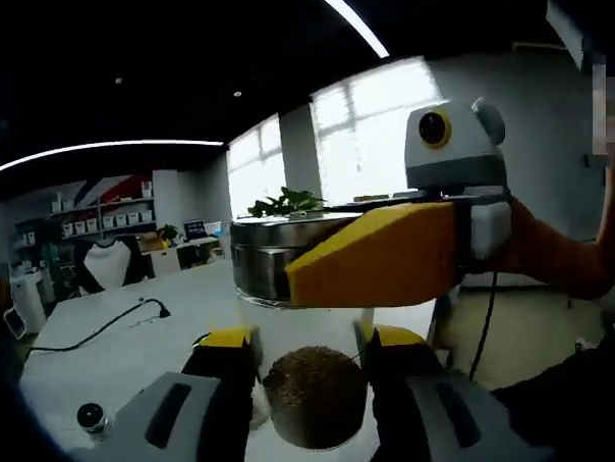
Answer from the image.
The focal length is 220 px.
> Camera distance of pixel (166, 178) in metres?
4.23 meters
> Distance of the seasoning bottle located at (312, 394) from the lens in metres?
0.07 meters
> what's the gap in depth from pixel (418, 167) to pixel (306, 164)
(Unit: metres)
2.69 meters
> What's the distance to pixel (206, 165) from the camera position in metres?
4.72 meters
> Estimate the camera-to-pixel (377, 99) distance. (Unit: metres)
2.09 meters
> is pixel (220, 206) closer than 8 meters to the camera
yep
